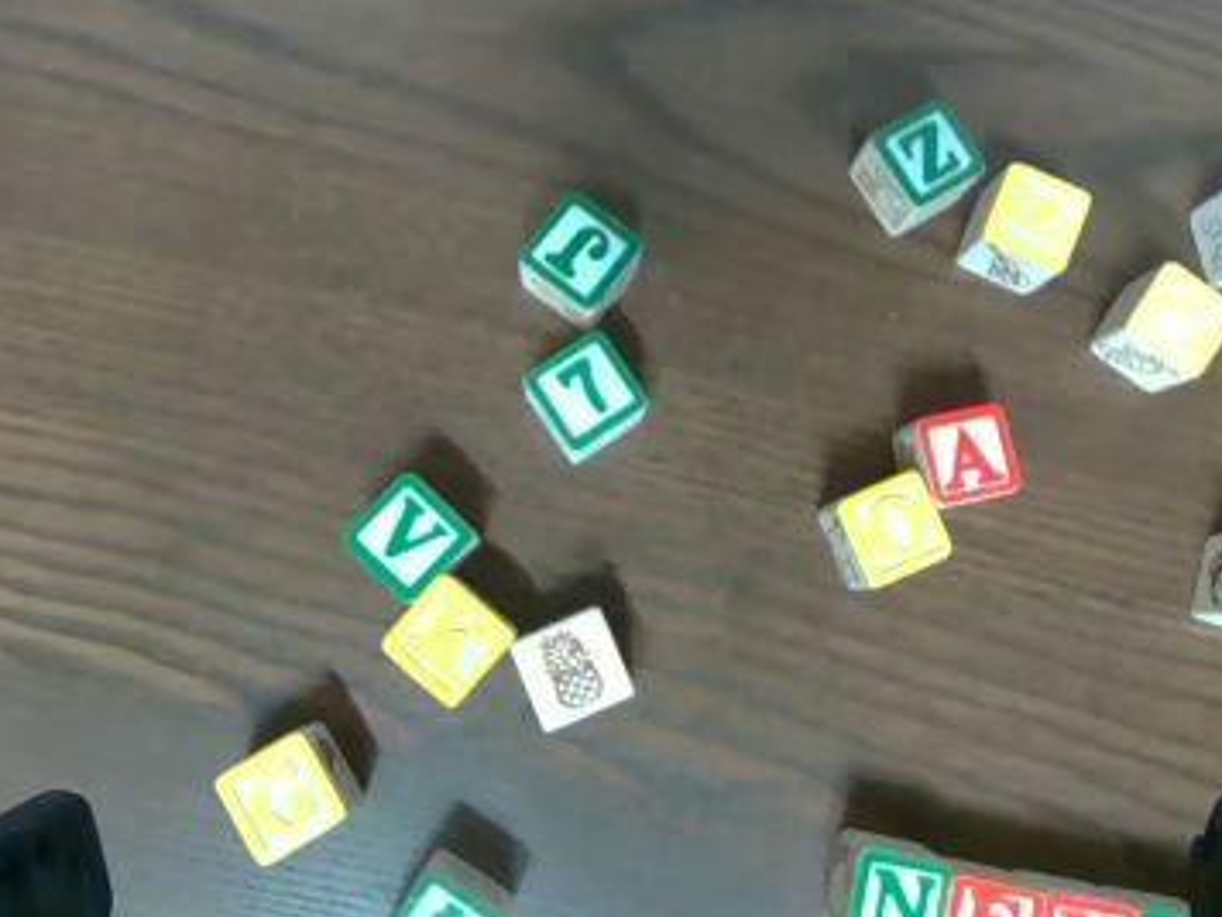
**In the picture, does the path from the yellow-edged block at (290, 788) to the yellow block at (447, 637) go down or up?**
up

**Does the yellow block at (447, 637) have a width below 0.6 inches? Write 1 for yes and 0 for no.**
0

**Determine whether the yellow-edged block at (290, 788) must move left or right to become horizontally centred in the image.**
right

